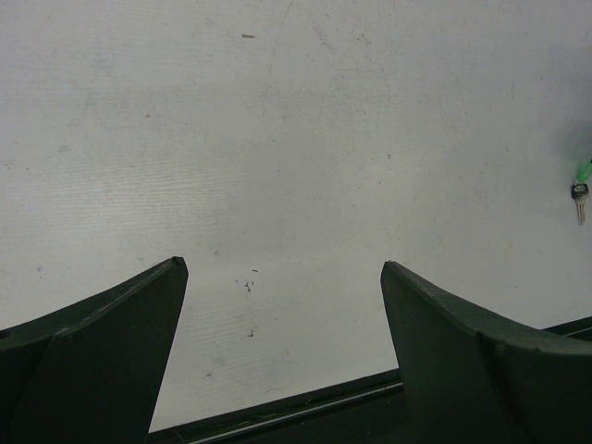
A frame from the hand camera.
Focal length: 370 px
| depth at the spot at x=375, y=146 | 37.7cm. |
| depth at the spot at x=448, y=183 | 40.3cm. |
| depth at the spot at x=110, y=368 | 9.1cm. |
